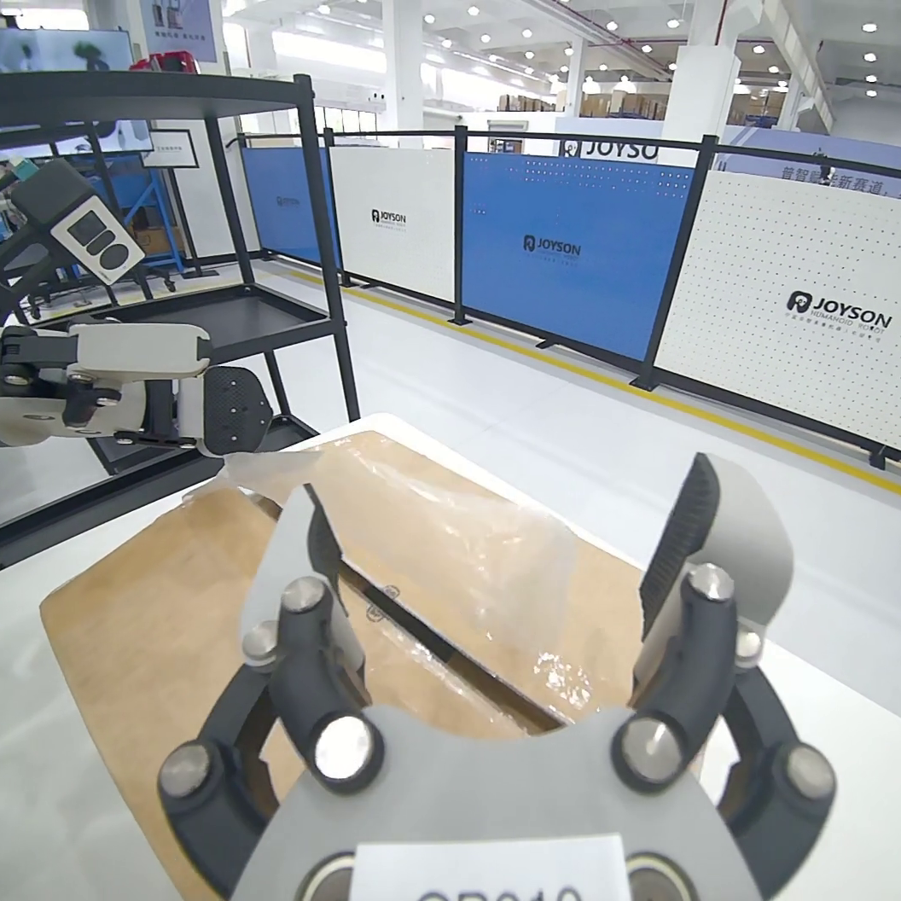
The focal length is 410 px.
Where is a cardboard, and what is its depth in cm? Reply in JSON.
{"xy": [144, 630], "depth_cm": 19.3}
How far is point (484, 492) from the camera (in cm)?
29.5
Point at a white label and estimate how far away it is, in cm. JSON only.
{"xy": [547, 868], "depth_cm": 4.7}
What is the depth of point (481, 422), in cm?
191.4
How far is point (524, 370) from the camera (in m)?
2.394
